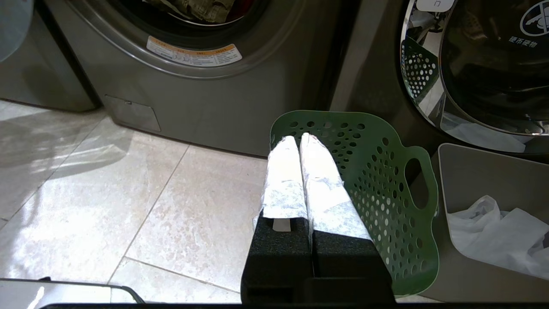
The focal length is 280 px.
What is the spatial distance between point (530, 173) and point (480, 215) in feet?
0.533

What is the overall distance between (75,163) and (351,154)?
0.863 meters

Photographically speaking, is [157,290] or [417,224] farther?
[157,290]

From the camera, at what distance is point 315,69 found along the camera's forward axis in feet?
2.085

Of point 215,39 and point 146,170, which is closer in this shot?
point 215,39

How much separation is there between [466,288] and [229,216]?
606 millimetres

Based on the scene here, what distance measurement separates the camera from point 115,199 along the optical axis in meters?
0.820

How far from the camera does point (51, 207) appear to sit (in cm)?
78.8

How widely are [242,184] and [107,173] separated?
428 mm

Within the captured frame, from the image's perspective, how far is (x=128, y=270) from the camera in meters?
0.703

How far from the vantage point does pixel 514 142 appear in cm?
56.6

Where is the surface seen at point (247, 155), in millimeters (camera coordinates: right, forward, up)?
(-96, 954, 1)

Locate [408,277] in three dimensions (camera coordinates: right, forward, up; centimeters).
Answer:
(25.0, 51.6, -23.0)

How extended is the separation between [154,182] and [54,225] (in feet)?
0.910

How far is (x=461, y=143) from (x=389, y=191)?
0.630ft

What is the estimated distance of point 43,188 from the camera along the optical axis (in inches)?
32.43

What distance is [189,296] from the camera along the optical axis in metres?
0.677

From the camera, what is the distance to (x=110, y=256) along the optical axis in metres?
0.719

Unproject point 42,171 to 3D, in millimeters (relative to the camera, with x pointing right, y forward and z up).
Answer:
(-730, 858, -49)

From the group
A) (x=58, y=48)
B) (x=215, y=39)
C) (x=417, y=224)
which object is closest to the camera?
(x=417, y=224)

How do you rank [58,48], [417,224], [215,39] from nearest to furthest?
[417,224]
[215,39]
[58,48]

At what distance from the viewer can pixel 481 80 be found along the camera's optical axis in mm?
498
